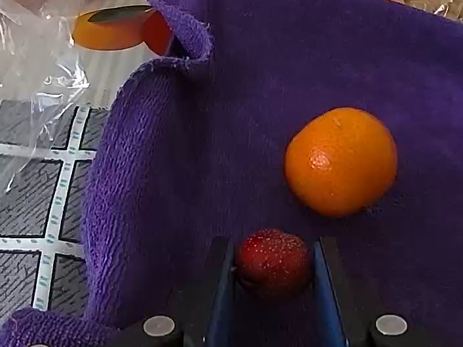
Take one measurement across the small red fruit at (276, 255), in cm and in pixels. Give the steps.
Physical size ≈ 2.0 cm
Endpoints: (262, 297), (285, 232)
Size in the image = sqrt((285 - 262)^2 + (297 - 232)^2) = 69 px
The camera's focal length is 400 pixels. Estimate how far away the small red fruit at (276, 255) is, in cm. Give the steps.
Distance = focal length * physical size / size in the image = 400 * 2.0 / 69 = 11.6 cm
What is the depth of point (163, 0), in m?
0.17
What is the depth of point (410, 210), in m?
0.17
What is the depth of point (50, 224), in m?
0.13
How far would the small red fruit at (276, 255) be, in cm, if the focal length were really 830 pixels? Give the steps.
Distance = focal length * physical size / size in the image = 830 * 2.0 / 69 = 24.1 cm
